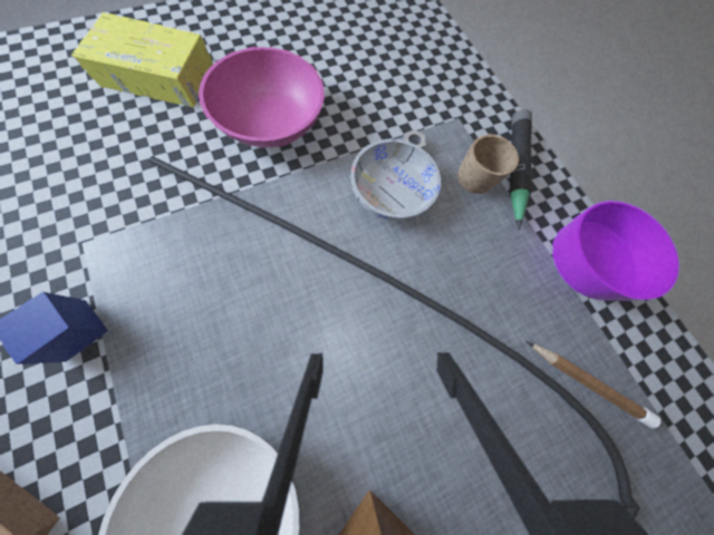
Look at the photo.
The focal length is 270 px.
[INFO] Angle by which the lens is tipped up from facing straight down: 17°
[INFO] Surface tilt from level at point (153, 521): 35°
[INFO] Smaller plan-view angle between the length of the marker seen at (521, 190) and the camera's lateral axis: 78°
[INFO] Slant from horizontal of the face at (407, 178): 0°
